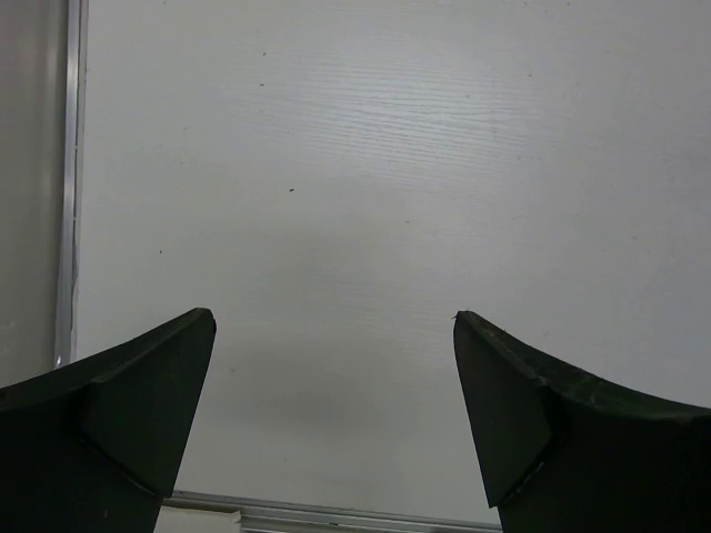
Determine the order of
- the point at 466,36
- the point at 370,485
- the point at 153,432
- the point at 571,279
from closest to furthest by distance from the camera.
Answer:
the point at 153,432 < the point at 466,36 < the point at 571,279 < the point at 370,485

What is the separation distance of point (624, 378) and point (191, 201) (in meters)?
0.45

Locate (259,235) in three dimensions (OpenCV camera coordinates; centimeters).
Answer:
(-8.1, -3.2, 40.3)

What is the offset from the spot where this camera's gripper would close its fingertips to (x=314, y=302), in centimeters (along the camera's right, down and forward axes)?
(-2.5, 1.3, 26.1)

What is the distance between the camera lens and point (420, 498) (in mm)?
436

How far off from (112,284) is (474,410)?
38.7cm

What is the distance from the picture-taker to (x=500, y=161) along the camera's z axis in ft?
1.29

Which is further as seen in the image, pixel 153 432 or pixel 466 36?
pixel 466 36

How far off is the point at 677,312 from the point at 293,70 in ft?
1.38

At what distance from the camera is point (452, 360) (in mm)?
417

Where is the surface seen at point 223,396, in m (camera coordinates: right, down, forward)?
(-0.120, 0.123, 0.424)

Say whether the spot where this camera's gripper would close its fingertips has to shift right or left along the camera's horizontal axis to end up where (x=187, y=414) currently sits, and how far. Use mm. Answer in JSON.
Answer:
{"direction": "left", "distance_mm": 42}

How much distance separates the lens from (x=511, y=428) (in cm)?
9.5

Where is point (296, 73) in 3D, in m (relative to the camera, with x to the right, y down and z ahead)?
(-0.045, -0.174, 0.383)

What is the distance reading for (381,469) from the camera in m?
0.43

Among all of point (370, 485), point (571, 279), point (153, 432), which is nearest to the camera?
point (153, 432)

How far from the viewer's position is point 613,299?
1.337 feet

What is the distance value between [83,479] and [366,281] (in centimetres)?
33.5

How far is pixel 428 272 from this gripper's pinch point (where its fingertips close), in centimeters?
26.9

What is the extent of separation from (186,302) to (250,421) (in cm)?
13.2

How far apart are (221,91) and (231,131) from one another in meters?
0.04

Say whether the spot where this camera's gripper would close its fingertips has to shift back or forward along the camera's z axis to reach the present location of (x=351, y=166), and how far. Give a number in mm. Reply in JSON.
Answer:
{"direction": "forward", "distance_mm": 244}

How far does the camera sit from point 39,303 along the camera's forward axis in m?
0.42

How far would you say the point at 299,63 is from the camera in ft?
1.25

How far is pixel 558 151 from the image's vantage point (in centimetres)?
39.0

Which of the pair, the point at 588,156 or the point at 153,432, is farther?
the point at 588,156
